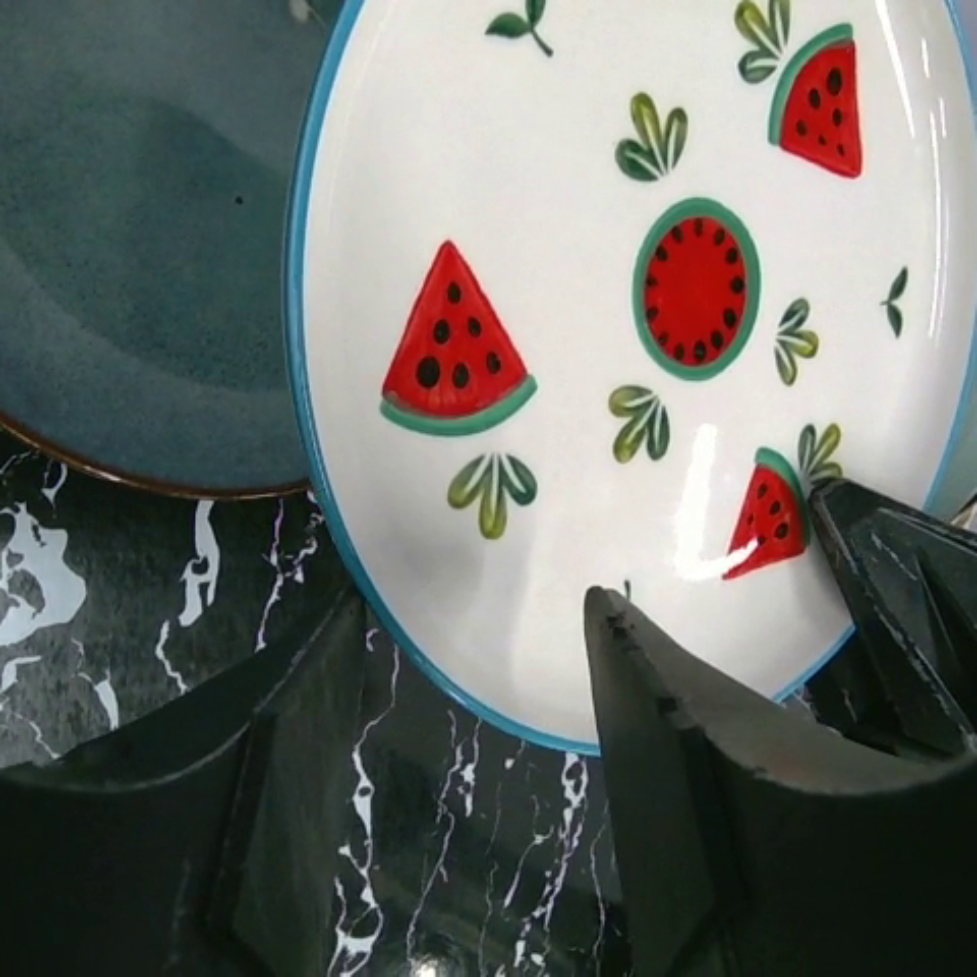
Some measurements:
Prompt: If the camera panned left, would the blue-grey plate at (66, 171)'s distance from the centre of the view grow?
Response: no

Prompt: The blue-grey plate at (66, 171) lands on which side, right or left, if the image is flipped top-to-bottom?
Response: left

